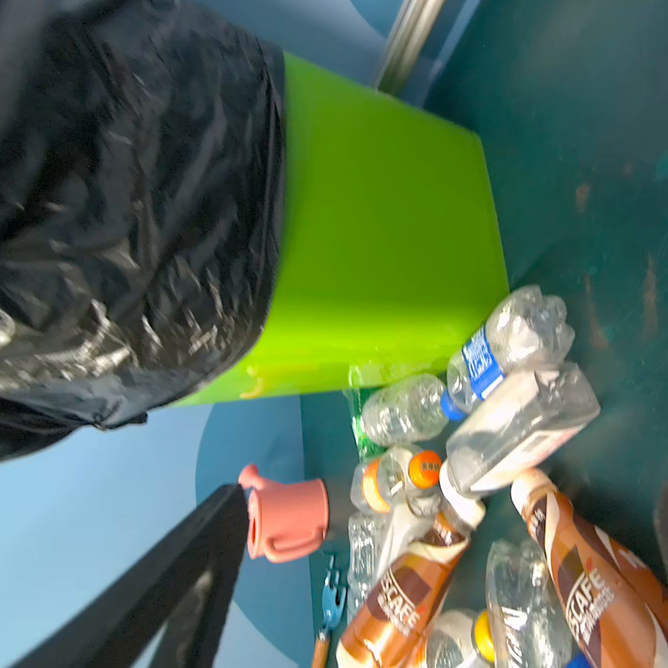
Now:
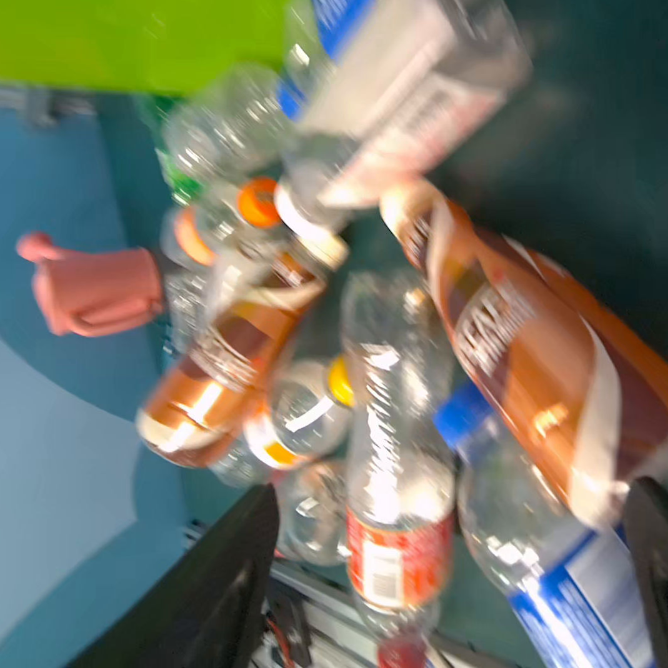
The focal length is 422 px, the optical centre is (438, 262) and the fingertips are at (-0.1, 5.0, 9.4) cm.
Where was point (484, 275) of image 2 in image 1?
[581, 563]
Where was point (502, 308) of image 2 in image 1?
[593, 592]
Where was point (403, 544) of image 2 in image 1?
out of view
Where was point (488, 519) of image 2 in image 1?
out of view
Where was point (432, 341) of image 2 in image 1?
[551, 607]
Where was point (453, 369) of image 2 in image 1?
[570, 637]
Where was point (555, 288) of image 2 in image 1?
[629, 579]
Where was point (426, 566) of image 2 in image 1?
out of view
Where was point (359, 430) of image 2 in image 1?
out of view
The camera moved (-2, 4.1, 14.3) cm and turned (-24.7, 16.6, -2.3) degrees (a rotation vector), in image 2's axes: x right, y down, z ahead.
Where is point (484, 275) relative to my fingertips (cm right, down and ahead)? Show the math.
In image 1: (581, 563)
Lens distortion: small, but non-square pixels can throw off triangulation
Estimated depth ≈ 16.4 cm
Right of the camera = (x - centre x) * depth / focal length = (484 - 438) * 16.4 / 422 = 1.8 cm
Down from the camera = (y - centre y) * depth / focal length = (275 - 262) * 16.4 / 422 = 0.5 cm
From the fingertips = (right, down, depth) - fingertips = (1.8, 0.5, 16.4) - (-0.1, 5.0, 9.4) = (1.9, -4.5, 7.0) cm
Would the fingertips close on that exact spot? no
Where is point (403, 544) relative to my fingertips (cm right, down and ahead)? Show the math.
In image 1: out of view, so can't triangulate
Estimated depth ≈ 21.3 cm
Right of the camera ≈ -1.8 cm
Down from the camera ≈ 13.4 cm
From the fingertips = (right, down, depth) - fingertips = (-1.8, 13.4, 21.3) - (-0.1, 5.0, 9.4) = (-1.7, 8.4, 11.9) cm
Would the fingertips close on that exact spot? no
